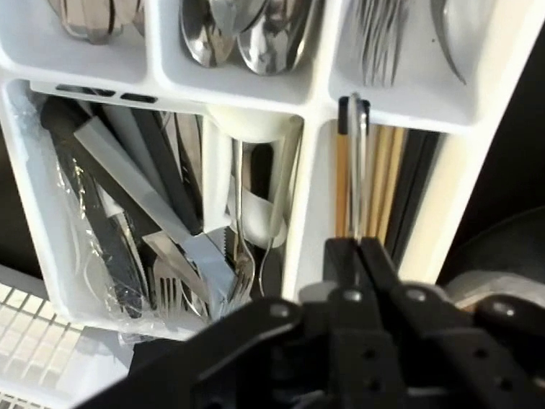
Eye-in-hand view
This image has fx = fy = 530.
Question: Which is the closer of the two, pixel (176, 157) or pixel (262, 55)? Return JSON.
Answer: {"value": "pixel (262, 55)"}

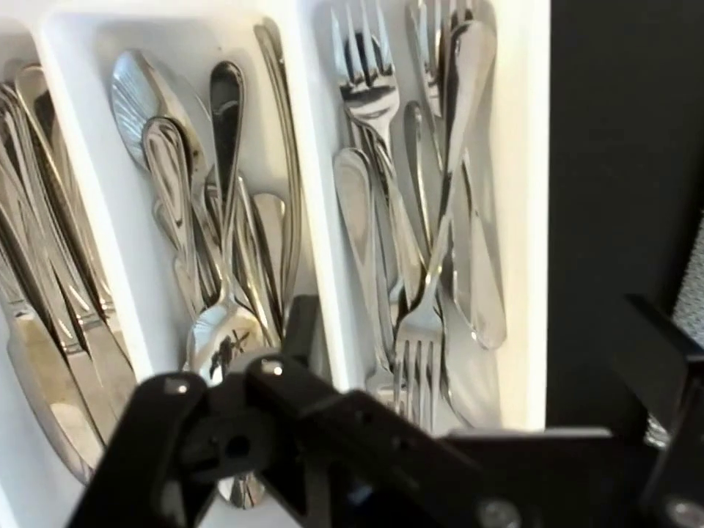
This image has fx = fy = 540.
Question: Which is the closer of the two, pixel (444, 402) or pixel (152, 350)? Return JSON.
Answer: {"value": "pixel (152, 350)"}

